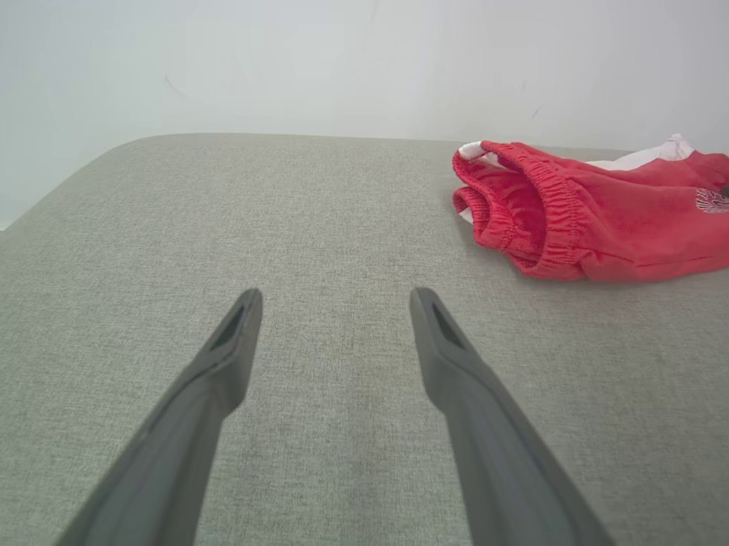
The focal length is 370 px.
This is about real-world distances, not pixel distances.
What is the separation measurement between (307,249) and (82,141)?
635 millimetres

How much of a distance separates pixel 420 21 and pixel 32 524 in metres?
0.656

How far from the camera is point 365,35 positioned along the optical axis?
54.2 centimetres

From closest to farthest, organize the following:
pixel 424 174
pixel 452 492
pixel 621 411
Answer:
pixel 452 492 < pixel 621 411 < pixel 424 174

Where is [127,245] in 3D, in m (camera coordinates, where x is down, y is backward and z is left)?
(-0.022, -0.265, 0.181)

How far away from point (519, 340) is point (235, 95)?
1.894ft

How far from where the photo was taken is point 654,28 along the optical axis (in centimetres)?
54.1

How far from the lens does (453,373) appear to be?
8.0 cm

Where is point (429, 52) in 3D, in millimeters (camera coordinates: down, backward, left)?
(-327, -557, -96)

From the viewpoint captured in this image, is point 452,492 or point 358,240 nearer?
point 452,492

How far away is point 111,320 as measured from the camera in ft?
0.695

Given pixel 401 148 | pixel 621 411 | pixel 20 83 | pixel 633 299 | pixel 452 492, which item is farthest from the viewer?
pixel 20 83

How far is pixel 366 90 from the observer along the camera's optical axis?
587 mm

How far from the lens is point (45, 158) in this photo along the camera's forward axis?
0.639 m

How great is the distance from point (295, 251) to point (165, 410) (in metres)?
0.201

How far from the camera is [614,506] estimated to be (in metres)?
0.163

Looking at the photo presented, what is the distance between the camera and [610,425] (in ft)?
0.618

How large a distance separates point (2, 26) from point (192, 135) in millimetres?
402

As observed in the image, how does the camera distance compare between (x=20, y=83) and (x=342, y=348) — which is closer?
(x=342, y=348)

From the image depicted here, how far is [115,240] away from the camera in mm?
270

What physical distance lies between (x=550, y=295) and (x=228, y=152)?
34.3cm

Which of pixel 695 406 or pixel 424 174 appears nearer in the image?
pixel 695 406

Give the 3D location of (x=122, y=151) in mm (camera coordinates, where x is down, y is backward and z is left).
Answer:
(-149, -422, 293)
